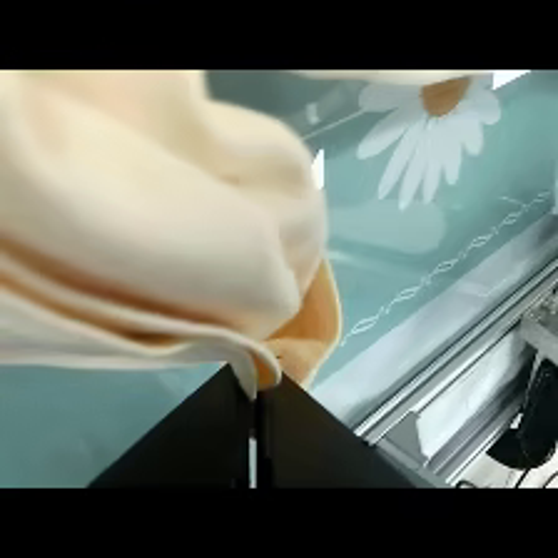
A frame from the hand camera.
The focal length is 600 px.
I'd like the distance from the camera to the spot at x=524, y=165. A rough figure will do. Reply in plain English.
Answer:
The depth is 14 in.
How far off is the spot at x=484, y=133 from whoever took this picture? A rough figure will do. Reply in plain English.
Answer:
That's 12 in.
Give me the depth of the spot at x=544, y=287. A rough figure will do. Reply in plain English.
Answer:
Approximately 17 in.
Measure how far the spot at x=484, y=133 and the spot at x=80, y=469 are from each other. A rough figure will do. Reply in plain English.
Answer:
I get 10 in.
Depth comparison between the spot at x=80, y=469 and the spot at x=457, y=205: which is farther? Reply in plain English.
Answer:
The spot at x=457, y=205 is deeper.
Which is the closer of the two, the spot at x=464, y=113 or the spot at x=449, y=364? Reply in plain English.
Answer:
The spot at x=464, y=113 sits closer.
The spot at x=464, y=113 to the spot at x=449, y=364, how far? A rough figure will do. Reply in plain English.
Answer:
About 7 in.
